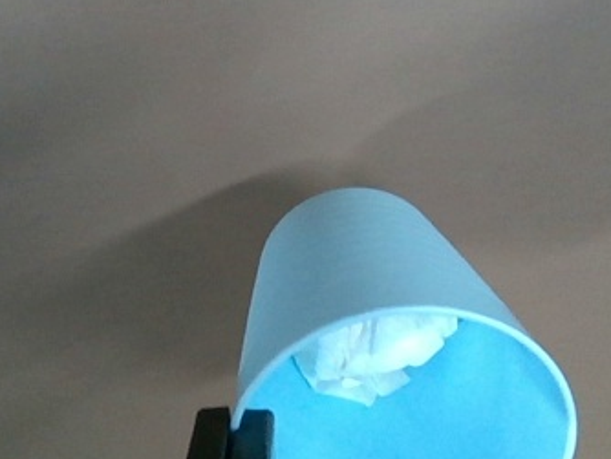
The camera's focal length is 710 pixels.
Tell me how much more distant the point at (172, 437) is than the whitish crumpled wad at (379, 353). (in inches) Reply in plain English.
By about 5 inches.
